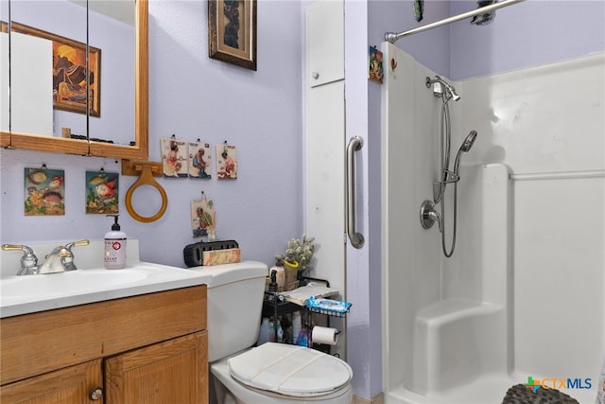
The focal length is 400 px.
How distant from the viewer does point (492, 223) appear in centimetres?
233

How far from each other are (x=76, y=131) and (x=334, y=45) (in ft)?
4.19

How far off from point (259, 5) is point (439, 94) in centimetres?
111

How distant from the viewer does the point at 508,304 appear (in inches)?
89.1

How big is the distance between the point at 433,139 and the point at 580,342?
1326mm

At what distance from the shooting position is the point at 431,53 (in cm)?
238

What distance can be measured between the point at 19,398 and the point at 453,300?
2.15 metres

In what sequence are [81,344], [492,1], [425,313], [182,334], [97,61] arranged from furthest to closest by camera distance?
[425,313]
[492,1]
[97,61]
[182,334]
[81,344]

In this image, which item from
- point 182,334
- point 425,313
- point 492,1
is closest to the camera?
point 182,334

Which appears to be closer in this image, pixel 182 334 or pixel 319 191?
pixel 182 334

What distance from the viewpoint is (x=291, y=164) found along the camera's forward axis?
2150 mm

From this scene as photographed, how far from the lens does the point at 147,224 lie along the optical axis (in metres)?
1.59

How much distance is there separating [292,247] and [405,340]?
2.38 feet

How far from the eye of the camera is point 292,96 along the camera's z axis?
2.16 metres

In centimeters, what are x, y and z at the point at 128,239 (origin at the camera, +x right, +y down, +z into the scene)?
(-67, 14, 151)

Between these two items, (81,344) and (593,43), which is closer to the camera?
(81,344)

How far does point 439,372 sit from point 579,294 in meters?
0.87

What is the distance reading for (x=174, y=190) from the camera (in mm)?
1675

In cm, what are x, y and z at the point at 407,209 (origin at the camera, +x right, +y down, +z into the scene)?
(55, 4, 205)

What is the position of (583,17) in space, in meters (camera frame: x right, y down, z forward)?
(1.49, -0.98, 2.10)

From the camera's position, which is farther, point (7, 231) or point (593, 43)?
point (593, 43)

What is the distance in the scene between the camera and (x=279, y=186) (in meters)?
2.09

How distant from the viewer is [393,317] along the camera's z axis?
1.91m
